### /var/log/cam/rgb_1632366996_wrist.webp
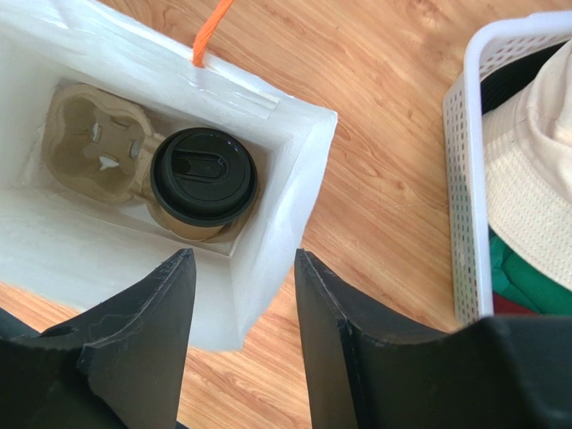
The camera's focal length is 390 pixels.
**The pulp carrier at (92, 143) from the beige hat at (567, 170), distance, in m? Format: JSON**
{"answer_m": 0.434}

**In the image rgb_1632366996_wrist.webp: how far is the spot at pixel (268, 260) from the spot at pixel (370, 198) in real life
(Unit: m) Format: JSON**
{"answer_m": 0.293}

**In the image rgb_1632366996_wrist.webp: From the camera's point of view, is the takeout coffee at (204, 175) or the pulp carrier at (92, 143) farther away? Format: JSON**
{"answer": "pulp carrier"}

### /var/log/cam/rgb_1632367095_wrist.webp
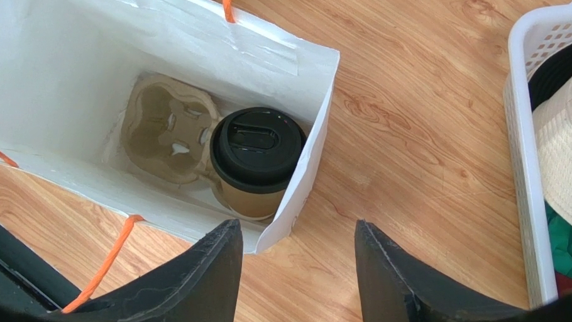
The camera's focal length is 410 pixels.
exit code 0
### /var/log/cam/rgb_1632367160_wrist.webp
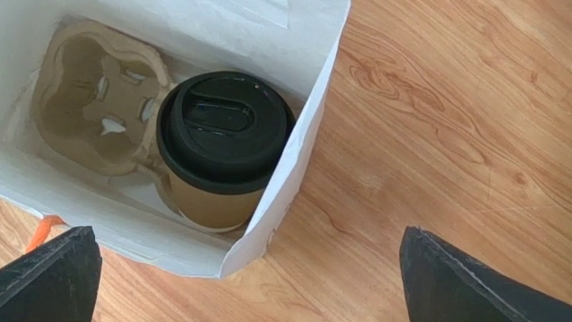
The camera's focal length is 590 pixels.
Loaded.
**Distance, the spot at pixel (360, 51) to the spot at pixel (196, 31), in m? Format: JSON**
{"answer_m": 0.194}

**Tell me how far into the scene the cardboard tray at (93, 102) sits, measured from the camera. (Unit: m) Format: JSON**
{"answer_m": 0.476}

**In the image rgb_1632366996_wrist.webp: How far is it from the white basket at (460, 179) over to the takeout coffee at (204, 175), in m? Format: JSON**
{"answer_m": 0.274}

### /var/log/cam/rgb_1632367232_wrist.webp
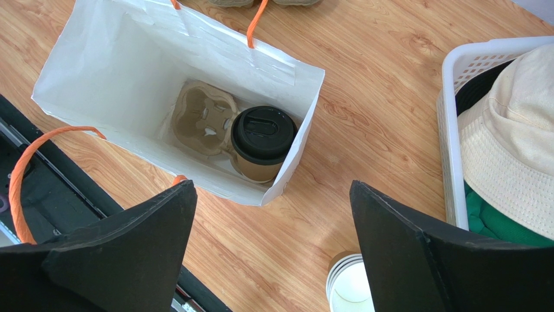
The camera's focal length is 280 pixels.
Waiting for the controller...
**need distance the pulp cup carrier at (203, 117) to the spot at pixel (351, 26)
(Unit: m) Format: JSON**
{"answer_m": 0.307}

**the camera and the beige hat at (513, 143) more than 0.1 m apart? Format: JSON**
{"answer": true}

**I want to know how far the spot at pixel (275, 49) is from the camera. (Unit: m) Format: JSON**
{"answer_m": 0.215}

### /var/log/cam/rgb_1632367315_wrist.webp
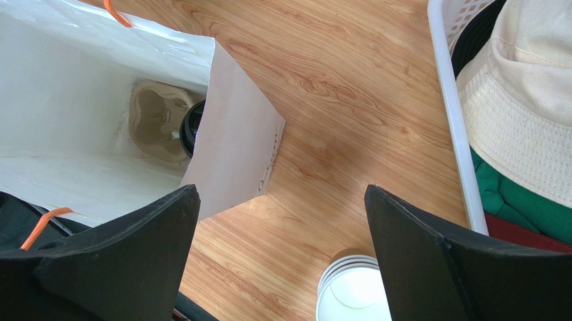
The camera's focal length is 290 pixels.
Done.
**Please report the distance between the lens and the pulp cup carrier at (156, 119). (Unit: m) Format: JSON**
{"answer_m": 0.427}

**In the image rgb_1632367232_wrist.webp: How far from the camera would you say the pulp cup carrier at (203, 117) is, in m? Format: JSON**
{"answer_m": 0.482}

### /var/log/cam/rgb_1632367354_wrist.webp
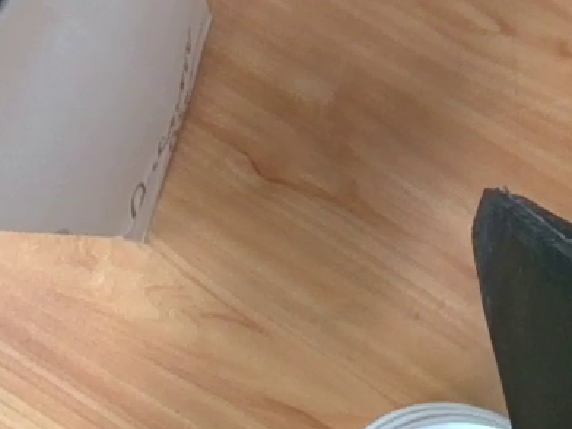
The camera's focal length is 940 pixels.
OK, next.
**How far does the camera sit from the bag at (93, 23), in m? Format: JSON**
{"answer_m": 0.240}

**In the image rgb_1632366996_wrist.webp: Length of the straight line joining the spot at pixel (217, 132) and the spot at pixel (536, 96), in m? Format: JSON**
{"answer_m": 0.279}

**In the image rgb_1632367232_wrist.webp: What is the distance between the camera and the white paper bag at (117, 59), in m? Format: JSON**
{"answer_m": 0.286}

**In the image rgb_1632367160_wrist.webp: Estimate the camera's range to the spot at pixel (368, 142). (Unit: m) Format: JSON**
{"answer_m": 0.478}

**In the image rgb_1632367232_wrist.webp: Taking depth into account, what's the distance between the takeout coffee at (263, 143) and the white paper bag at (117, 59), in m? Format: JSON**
{"answer_m": 0.182}

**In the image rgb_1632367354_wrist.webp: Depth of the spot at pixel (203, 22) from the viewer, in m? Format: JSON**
{"answer_m": 0.412}

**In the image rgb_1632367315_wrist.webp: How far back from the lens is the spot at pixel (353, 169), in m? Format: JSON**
{"answer_m": 0.400}

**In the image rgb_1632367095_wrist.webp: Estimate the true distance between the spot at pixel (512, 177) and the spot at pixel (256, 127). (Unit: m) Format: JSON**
{"answer_m": 0.306}

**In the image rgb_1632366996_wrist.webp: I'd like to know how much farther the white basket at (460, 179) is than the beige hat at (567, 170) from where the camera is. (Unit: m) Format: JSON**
{"answer_m": 0.096}

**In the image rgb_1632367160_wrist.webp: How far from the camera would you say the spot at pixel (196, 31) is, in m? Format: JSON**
{"answer_m": 0.331}

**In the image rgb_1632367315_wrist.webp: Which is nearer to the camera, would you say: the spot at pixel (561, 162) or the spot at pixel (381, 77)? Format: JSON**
{"answer": "spot at pixel (561, 162)"}

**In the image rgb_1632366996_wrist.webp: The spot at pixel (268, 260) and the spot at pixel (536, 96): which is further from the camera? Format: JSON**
{"answer": "spot at pixel (536, 96)"}

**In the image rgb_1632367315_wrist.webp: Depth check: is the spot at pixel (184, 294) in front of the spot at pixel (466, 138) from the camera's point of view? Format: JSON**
{"answer": false}

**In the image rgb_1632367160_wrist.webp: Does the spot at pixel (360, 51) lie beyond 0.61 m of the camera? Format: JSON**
{"answer": false}

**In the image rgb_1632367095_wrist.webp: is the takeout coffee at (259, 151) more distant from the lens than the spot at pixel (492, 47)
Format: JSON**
{"answer": false}

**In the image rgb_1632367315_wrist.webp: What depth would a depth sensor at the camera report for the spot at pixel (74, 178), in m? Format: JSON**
{"answer_m": 0.244}

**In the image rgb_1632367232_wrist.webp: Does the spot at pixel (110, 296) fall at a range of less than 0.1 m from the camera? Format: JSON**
{"answer": true}

